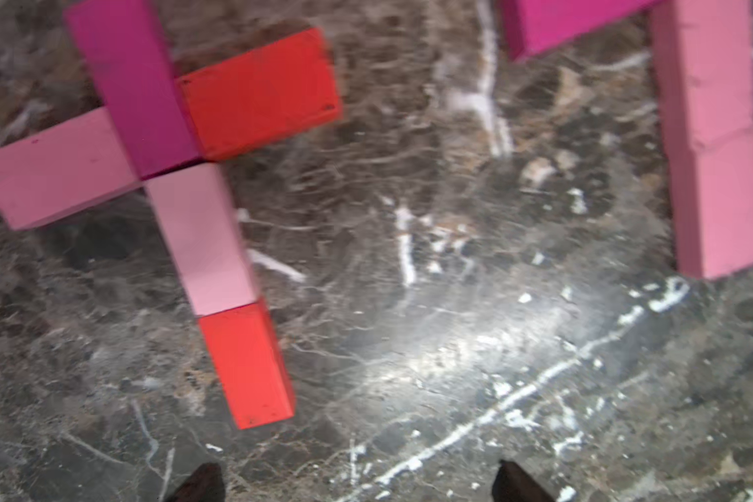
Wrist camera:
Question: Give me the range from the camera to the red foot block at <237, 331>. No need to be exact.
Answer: It's 16 centimetres away.

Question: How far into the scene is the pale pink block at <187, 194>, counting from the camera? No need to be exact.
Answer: About 15 centimetres from the camera.

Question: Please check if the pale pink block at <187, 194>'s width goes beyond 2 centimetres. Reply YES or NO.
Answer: YES

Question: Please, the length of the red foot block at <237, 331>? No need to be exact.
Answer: Maybe 6 centimetres.

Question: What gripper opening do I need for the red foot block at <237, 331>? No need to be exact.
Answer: That'd be about 3 centimetres.

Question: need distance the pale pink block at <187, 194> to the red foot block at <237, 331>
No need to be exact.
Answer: Just about 6 centimetres.

